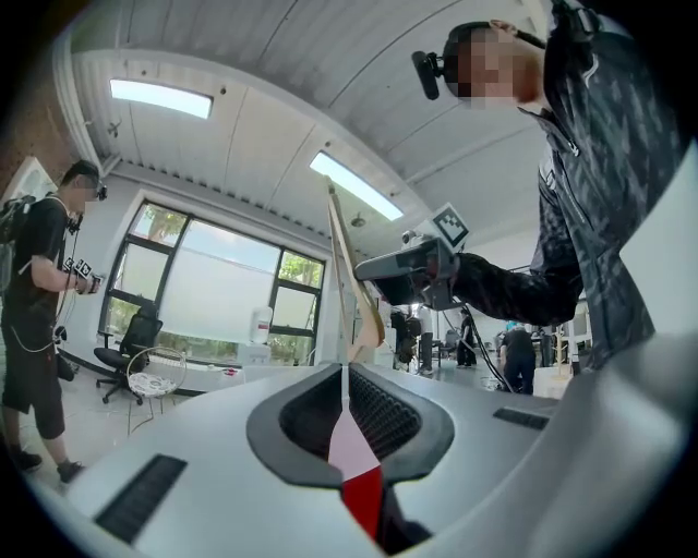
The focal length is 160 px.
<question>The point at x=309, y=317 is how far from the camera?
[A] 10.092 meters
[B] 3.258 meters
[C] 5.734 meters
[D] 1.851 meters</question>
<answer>B</answer>
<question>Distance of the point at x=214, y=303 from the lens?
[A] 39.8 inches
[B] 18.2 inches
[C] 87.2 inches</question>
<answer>C</answer>
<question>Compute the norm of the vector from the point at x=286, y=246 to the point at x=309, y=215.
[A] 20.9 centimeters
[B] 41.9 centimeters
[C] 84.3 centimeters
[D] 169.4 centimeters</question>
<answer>C</answer>
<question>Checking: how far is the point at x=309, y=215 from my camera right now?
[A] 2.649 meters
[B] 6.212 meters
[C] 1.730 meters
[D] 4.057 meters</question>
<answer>A</answer>
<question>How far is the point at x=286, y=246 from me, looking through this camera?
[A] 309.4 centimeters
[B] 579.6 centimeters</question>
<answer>A</answer>
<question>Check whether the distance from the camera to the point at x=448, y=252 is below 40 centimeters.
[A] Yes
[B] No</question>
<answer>A</answer>
